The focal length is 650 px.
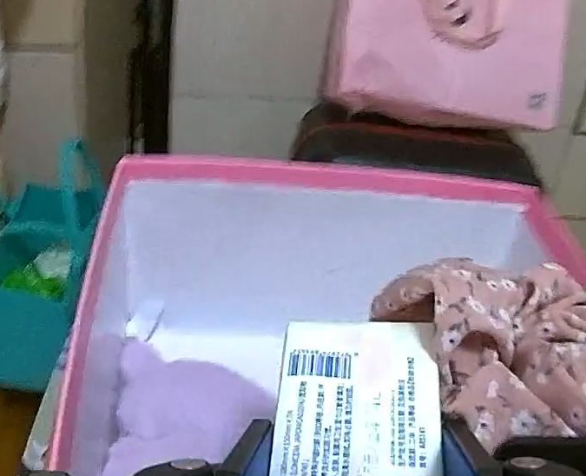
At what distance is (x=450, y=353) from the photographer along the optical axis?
0.516 ft

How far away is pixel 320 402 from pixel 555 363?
65mm

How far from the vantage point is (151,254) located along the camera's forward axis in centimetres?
31.0

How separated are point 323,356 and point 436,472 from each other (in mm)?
42

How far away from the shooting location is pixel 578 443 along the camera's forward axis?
12.2 cm

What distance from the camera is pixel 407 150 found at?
2.818ft

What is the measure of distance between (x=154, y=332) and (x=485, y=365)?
0.213 m

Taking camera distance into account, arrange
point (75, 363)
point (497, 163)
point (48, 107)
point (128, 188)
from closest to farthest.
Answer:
point (75, 363) < point (128, 188) < point (497, 163) < point (48, 107)

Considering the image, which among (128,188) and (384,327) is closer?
(384,327)

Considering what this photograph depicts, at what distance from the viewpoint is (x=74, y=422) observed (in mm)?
177

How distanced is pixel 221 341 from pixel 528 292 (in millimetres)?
199

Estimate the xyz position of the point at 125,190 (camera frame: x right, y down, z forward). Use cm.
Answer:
(-7.5, -2.2, 28.5)

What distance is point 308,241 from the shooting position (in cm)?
31.2

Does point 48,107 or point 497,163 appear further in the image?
point 48,107

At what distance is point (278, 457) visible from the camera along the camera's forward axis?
0.140 m

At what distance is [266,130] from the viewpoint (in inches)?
40.41

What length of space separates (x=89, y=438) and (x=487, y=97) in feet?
2.527

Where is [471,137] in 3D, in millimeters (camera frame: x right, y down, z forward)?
(254, -146, 898)

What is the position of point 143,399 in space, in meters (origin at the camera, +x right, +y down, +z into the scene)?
(-0.065, 0.068, 0.267)

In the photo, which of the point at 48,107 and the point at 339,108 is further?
the point at 48,107

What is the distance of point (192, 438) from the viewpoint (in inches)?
9.95

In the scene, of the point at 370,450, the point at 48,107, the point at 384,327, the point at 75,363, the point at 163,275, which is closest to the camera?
the point at 370,450

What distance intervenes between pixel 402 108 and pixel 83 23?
55.1cm
